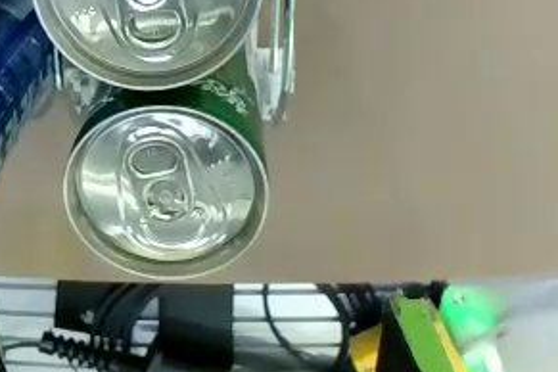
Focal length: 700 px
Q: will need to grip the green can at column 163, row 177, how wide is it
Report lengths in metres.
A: 0.05 meters
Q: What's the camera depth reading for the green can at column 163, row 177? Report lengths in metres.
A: 0.17 meters
